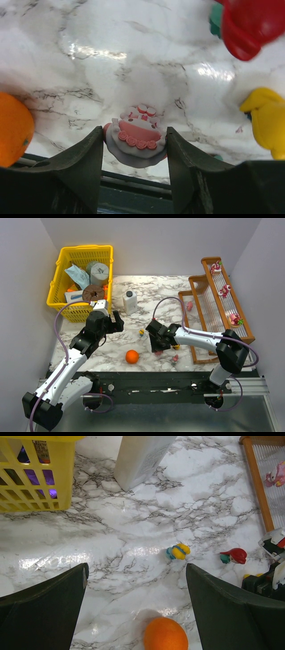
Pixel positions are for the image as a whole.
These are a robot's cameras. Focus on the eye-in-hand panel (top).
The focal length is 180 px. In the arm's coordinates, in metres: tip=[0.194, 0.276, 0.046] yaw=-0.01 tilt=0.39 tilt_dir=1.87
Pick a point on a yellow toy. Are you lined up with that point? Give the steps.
Yellow toy: at (267, 120)
Spot straight below the gripper: (136, 131)
Gap right in the image ≈ 0.098 m
Gap up in the image ≈ 0.019 m
Image right, in the arm's axes = (cos(yaw), sin(yaw)) = (cos(-0.01), sin(-0.01)) = (1.000, -0.010)
Image up, in the arm's axes = (-sin(yaw), cos(yaw)) = (0.010, 1.000)
Move = gap right × image right + gap up × image up = 0.098 × (1.000, -0.010) + 0.019 × (0.010, 1.000) = (0.098, 0.018) m
New position = tip + move = (0.194, 0.276) + (0.098, 0.018) = (0.292, 0.294) m
Distance to move = √(0.098² + 0.018²) = 0.100 m
Lined up (within 0.02 m)? 0.100 ≥ 0.02, so no
